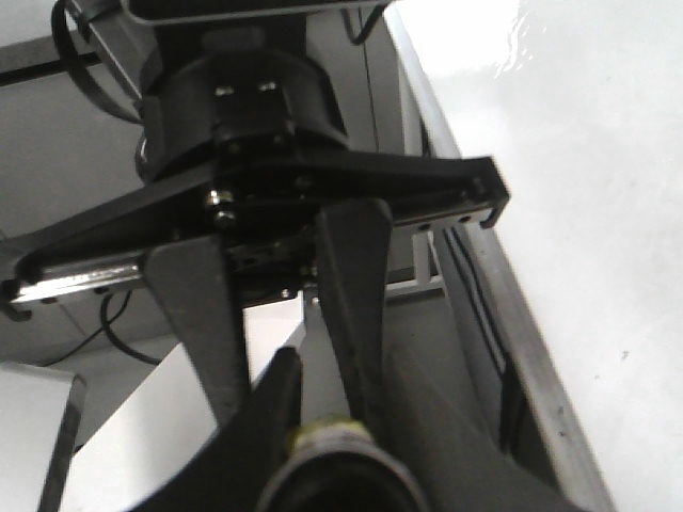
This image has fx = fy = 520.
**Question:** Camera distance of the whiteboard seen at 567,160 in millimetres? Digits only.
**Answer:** 327

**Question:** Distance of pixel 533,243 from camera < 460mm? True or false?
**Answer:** True.

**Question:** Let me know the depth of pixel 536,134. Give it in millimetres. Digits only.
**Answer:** 359

